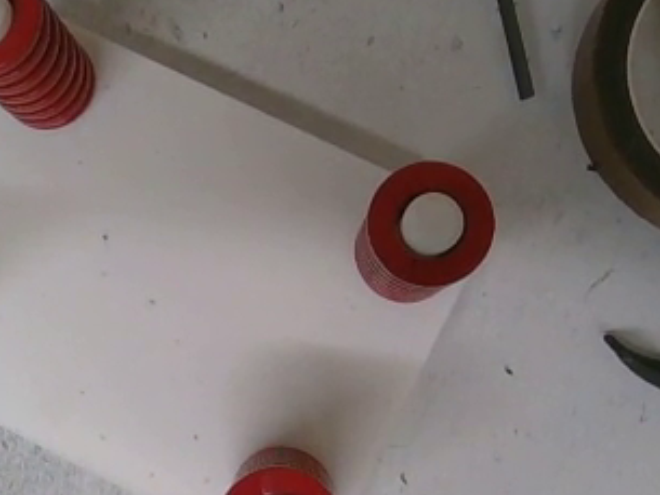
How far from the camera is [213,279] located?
25.0 cm

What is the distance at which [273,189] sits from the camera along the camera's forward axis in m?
0.255

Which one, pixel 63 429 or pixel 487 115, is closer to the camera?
pixel 63 429

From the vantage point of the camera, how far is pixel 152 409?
242 mm

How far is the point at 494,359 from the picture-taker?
0.866ft

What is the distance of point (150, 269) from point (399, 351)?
78mm

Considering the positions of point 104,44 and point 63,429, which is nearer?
point 63,429

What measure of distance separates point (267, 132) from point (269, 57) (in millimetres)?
29

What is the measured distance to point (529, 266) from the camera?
26.8 centimetres

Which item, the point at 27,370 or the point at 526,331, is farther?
the point at 526,331

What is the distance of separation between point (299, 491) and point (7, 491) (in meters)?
0.114

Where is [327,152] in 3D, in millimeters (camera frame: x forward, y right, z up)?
(257, -1, 28)

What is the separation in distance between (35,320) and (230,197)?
6.9 centimetres

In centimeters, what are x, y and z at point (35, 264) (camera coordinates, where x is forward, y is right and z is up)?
(24.7, -8.9, -0.5)

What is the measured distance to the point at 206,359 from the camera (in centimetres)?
24.6

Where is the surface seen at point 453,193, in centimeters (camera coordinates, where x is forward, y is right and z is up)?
(20.1, 2.8, 1.2)

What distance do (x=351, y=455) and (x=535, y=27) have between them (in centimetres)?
14.5

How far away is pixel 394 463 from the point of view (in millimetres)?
259

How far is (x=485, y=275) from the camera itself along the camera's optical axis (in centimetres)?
26.7

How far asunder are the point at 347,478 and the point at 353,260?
0.064 metres

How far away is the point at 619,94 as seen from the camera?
257 millimetres
